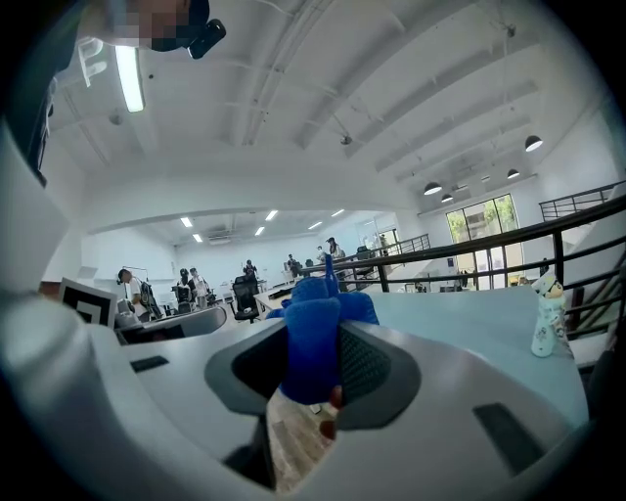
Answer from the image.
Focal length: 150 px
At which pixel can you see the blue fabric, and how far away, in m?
(314, 337), 0.08 m
